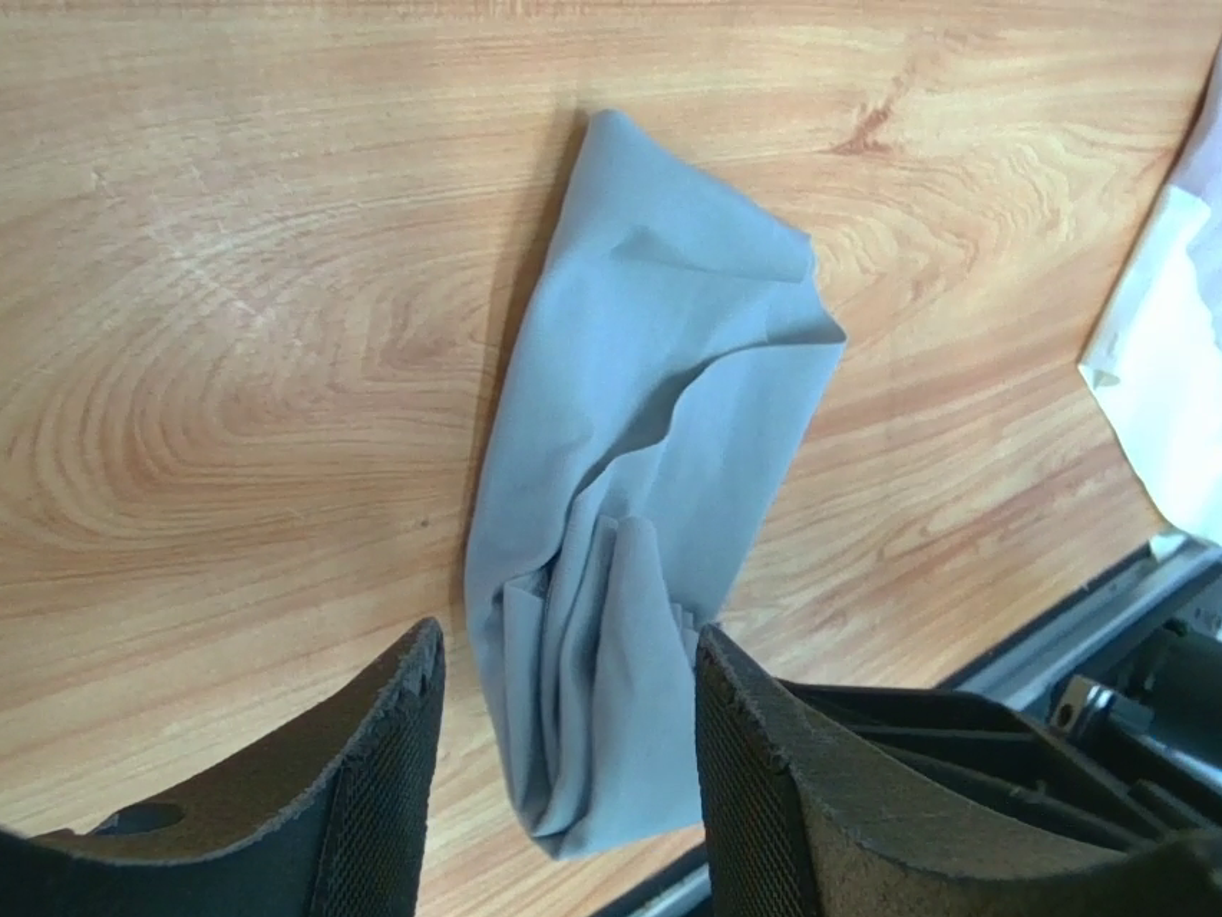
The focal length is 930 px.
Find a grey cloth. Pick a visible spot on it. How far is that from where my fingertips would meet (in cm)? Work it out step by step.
Where the fingertips would meet: at (567, 645), depth ~ 14.9 cm
Grey cloth: at (677, 349), depth ~ 21.3 cm
Forward = object depth - fingertip depth = 21.3 - 14.9 = 6.4 cm
Right of the fingertips ~ 2.5 cm
Down from the fingertips ~ -5.9 cm
Distance = sqrt(forward**2 + right**2 + down**2) = sqrt(6.4**2 + 2.5**2 + (-5.9)**2) = 9.1 cm
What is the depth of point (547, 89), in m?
0.17
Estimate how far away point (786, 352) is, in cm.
23.2
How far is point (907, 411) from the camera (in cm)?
28.7
